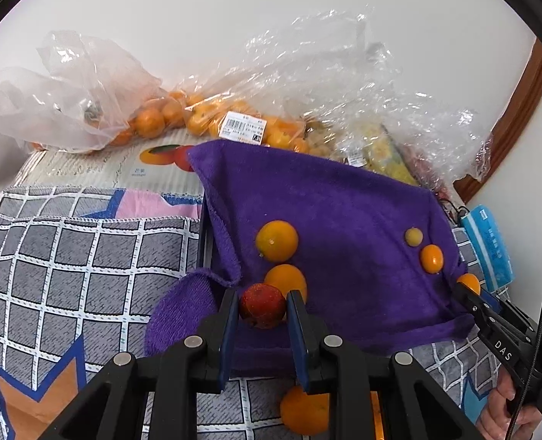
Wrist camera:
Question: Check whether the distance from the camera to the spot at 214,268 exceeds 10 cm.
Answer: Yes.

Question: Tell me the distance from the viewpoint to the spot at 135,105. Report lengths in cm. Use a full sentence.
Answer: The distance between the lens and the spot at 135,105 is 19.9 cm.

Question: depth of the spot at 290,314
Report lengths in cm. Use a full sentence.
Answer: The spot at 290,314 lies at roughly 9.9 cm from the camera.

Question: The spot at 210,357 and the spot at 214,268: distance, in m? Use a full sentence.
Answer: The distance separating the spot at 210,357 and the spot at 214,268 is roughly 0.104 m.

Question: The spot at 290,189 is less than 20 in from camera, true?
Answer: Yes.

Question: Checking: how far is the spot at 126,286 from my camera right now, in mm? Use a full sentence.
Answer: The spot at 126,286 sits 148 mm from the camera.

